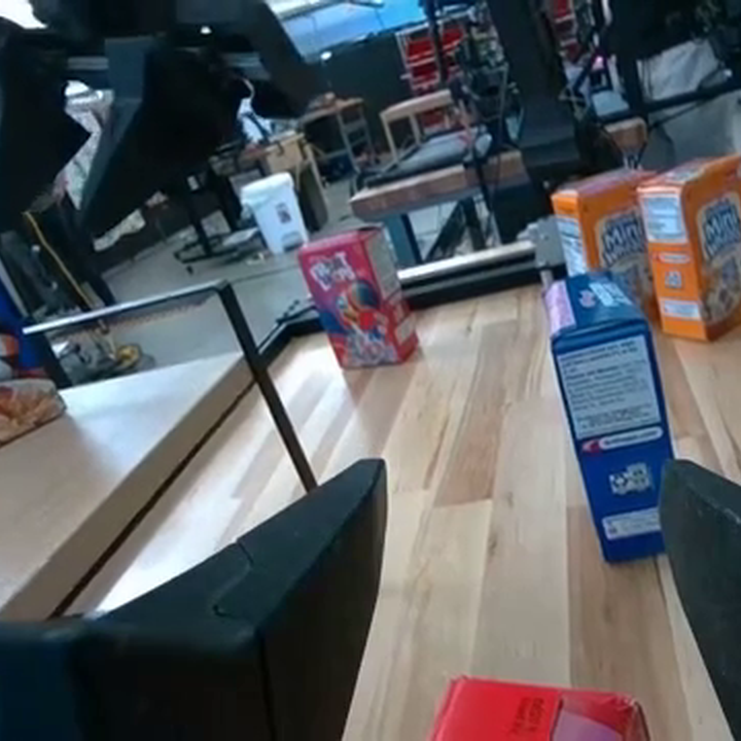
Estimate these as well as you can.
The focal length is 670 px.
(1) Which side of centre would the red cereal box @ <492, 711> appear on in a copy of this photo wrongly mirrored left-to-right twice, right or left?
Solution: Right
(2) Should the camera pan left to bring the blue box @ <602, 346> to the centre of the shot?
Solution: No
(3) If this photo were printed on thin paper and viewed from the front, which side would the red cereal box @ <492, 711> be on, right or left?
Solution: Right
